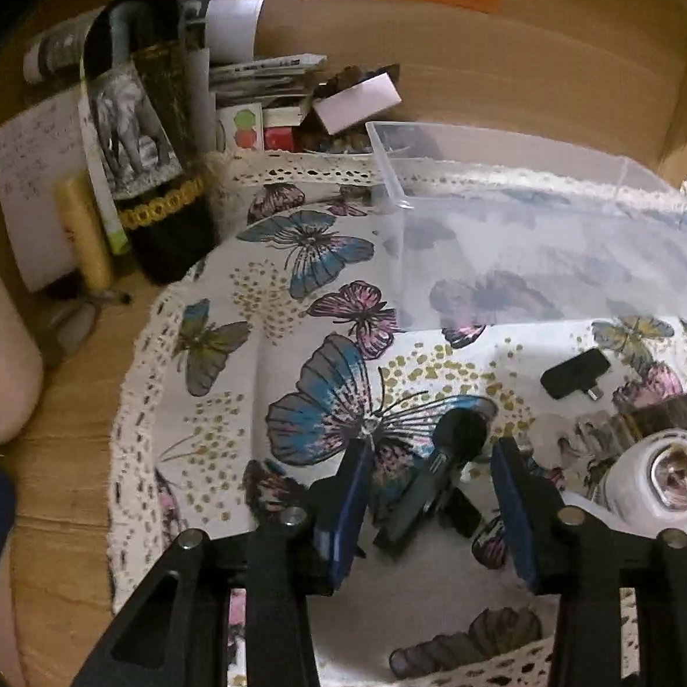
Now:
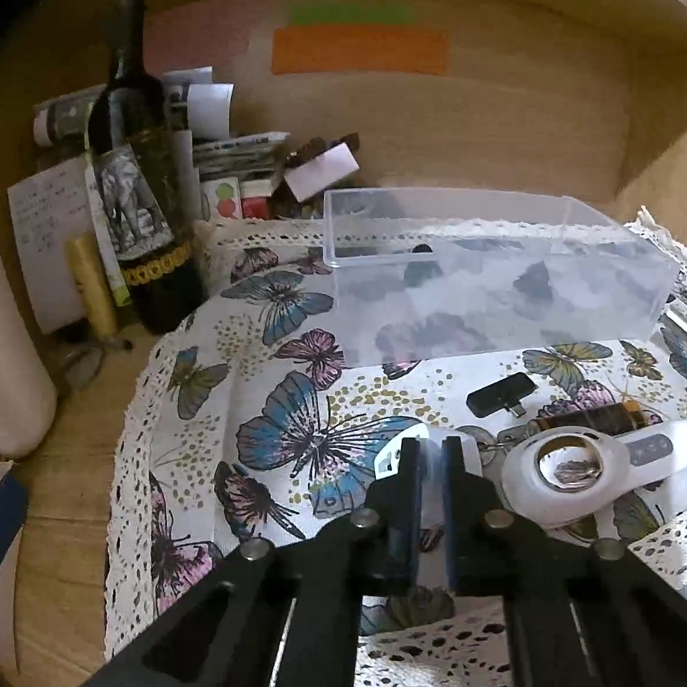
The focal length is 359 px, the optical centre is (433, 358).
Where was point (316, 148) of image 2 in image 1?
[351, 77]
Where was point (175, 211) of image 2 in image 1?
[185, 141]
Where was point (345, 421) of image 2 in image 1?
[403, 400]
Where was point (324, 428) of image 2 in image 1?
[377, 409]
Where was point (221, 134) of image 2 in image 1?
[243, 57]
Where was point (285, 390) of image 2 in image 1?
[325, 358]
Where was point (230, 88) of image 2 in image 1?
[258, 3]
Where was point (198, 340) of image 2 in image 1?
[210, 291]
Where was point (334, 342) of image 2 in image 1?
[380, 298]
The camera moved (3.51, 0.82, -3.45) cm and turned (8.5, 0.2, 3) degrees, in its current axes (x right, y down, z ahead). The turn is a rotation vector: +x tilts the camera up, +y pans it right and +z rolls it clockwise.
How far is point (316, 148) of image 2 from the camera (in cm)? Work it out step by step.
Same point in image 1: (351, 77)
Lens distortion: too large to triangulate
Depth by eye ≈ 30.3 cm
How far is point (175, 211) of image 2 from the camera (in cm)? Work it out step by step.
Same point in image 1: (185, 141)
Lens distortion: too large to triangulate
Depth by eye ≈ 20.4 cm
